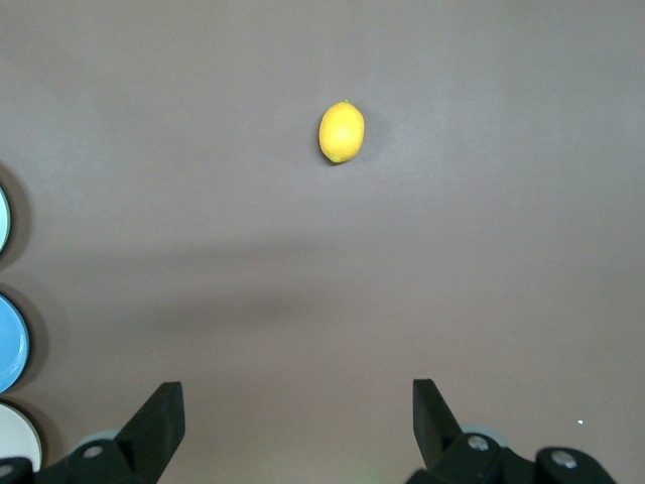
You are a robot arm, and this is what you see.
Q1. What advance is still needed to bring the fingertips level with the lemon seen at (341, 133)? Round it.
A1. 39 centimeters

Q2. Say whether I should move up or down, in my camera's view, to point at the lemon seen at (341, 133).
A2. Up

Q3. left or right to line up w/ the lemon seen at (341, 133)?
A3. Right

